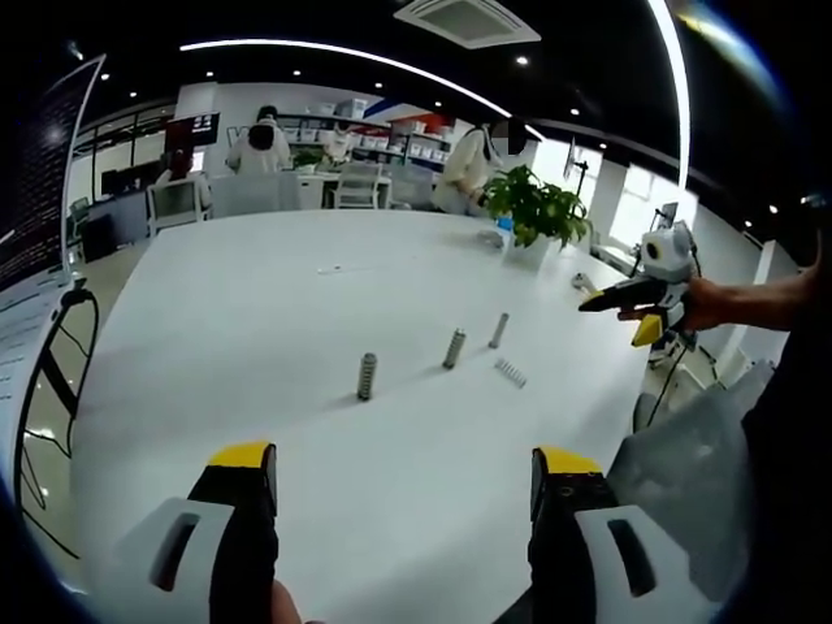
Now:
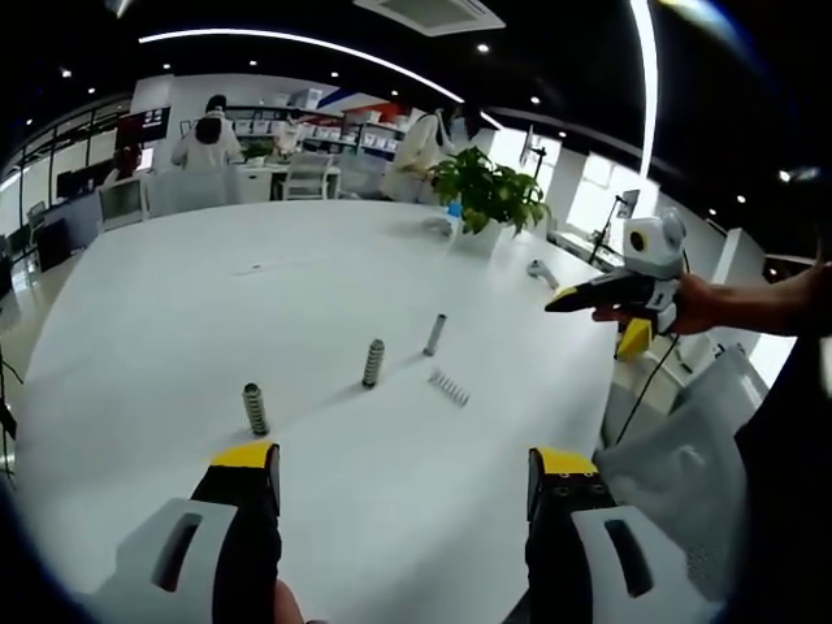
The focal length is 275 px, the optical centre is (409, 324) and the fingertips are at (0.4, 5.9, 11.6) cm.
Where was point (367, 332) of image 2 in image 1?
[441, 326]
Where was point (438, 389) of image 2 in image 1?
[502, 373]
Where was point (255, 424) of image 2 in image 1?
[362, 389]
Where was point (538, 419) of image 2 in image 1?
[584, 399]
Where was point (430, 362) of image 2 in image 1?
[494, 353]
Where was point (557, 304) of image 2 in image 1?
[588, 305]
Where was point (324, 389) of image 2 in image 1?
[408, 369]
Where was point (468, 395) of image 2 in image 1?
[526, 379]
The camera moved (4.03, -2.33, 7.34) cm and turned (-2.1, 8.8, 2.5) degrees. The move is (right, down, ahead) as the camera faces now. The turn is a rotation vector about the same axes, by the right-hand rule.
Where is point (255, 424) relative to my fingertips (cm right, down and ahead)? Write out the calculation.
Match in image 1: (362, 389)
Lens distortion: too large to triangulate
Depth ~ 19.1 cm
Right of the camera ~ -12.8 cm
Down from the camera ~ 8.3 cm
Offset = (right, down, depth) - fingertips = (-12.8, 8.3, 19.1) - (0.4, 5.9, 11.6) = (-13.2, 2.4, 7.5) cm
Between the fingers? no
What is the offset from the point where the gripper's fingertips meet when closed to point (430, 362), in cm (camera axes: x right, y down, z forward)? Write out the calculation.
Match in image 1: (494, 353)
Lens distortion: too large to triangulate
Depth ~ 34.7 cm
Right of the camera = (x - centre x) * depth / focal length = (430 - 409) * 34.7 / 275 = 2.6 cm
Down from the camera = (y - centre y) * depth / focal length = (362 - 324) * 34.7 / 275 = 4.8 cm
Offset = (right, down, depth) - fingertips = (2.6, 4.8, 34.7) - (0.4, 5.9, 11.6) = (2.2, -1.1, 23.1) cm
Between the fingers? no
